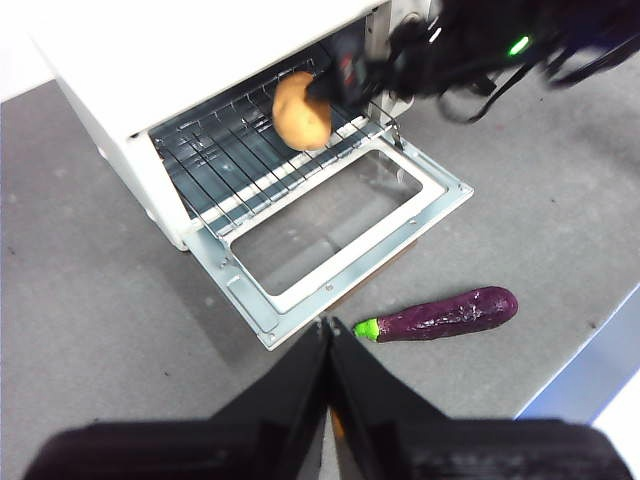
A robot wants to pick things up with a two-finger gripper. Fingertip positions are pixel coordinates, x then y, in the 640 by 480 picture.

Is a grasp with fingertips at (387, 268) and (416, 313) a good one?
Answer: No

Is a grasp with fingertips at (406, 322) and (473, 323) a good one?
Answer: No

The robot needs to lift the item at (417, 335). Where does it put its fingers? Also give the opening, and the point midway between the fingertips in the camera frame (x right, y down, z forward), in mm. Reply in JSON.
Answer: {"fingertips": [[430, 353], [451, 292]], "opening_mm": 74, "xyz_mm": [117, 84, 468]}

